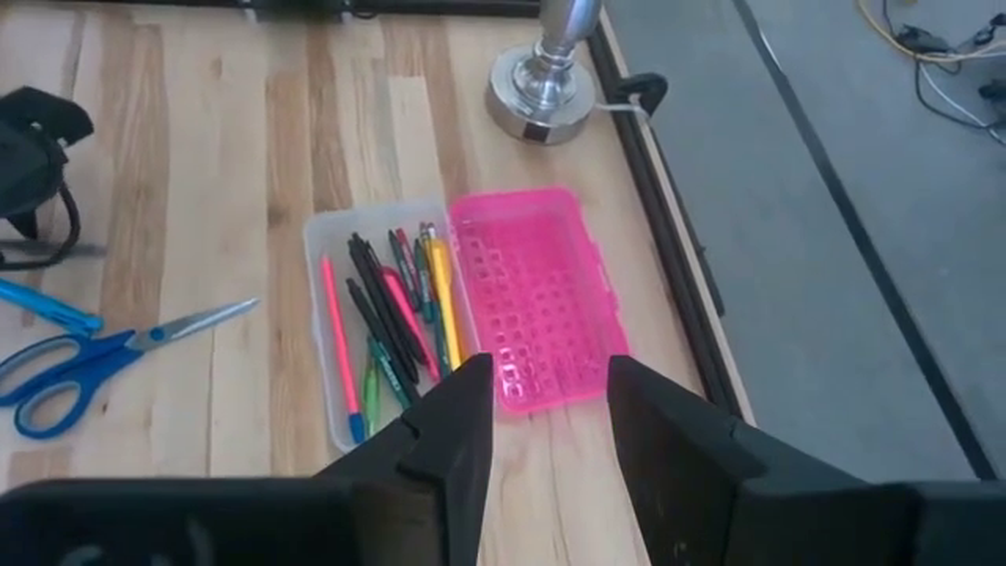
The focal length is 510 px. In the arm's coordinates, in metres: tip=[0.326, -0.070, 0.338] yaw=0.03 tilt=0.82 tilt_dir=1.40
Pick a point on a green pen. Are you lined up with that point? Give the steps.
Green pen: pixel (379, 352)
Where the gripper would land if it went straight down: (428, 487)
Gap right in the picture ≈ -0.051 m
Gap up in the picture ≈ 0.108 m
Picture right, in the arm's axes = (cos(yaw), sin(yaw)) = (cos(0.03), sin(0.03)) = (1.000, 0.030)
Picture up, in the arm's axes = (-sin(yaw), cos(yaw)) = (-0.030, 1.000)
Move = gap right × picture right + gap up × picture up = -0.051 × (1.000, 0.030) + 0.108 × (-0.030, 1.000) = (-0.054, 0.106) m
New position = tip + move = (0.326, -0.070) + (-0.054, 0.106) = (0.272, 0.036) m
Length of the move = √((-0.054)² + 0.106²) = 0.119 m
Lined up (within 0.02 m)? 0.119 ≥ 0.02, so no
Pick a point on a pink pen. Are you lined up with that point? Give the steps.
Pink pen: pixel (389, 272)
Where the gripper would land if it went straight down: (428, 487)
Gap right in the picture ≈ -0.050 m
Gap up in the picture ≈ 0.186 m
Picture right, in the arm's axes = (cos(yaw), sin(yaw)) = (cos(0.03), sin(0.03)) = (1.000, 0.030)
Picture up, in the arm's axes = (-sin(yaw), cos(yaw)) = (-0.030, 1.000)
Move = gap right × picture right + gap up × picture up = -0.050 × (1.000, 0.030) + 0.186 × (-0.030, 1.000) = (-0.056, 0.184) m
New position = tip + move = (0.326, -0.070) + (-0.056, 0.184) = (0.270, 0.114) m
Length of the move = √((-0.056)² + 0.184²) = 0.192 m
Lined up (within 0.02 m)? 0.192 ≥ 0.02, so no
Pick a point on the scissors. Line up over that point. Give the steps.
Scissors: pixel (106, 354)
Where the gripper would land if it went straight down: (428, 487)
Gap right in the picture ≈ -0.264 m
Gap up in the picture ≈ 0.094 m
Picture right, in the arm's axes = (cos(yaw), sin(yaw)) = (cos(0.03), sin(0.03)) = (1.000, 0.030)
Picture up, in the arm's axes = (-sin(yaw), cos(yaw)) = (-0.030, 1.000)
Move = gap right × picture right + gap up × picture up = -0.264 × (1.000, 0.030) + 0.094 × (-0.030, 1.000) = (-0.267, 0.086) m
New position = tip + move = (0.326, -0.070) + (-0.267, 0.086) = (0.059, 0.016) m
Length of the move = √((-0.267)² + 0.086²) = 0.281 m
Lined up already (within 0.02 m)? 0.281 ≥ 0.02, so no
